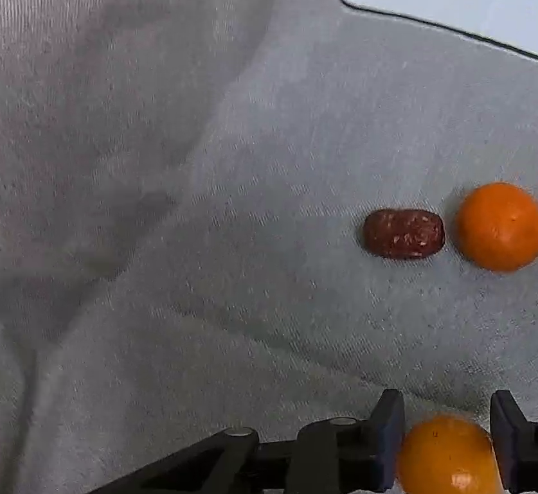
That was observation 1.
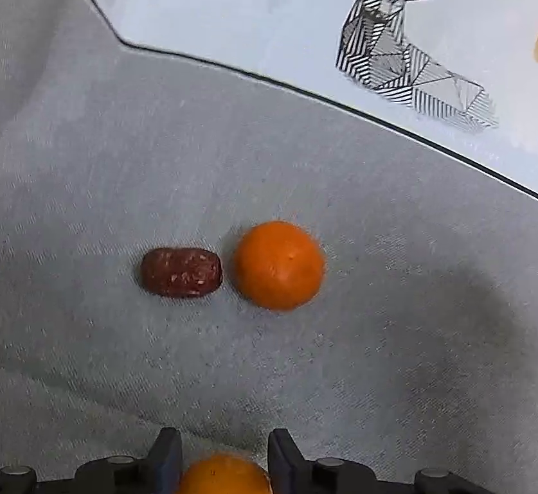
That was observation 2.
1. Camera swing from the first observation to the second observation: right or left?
right
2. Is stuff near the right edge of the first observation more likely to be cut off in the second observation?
no
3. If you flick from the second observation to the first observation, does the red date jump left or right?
right
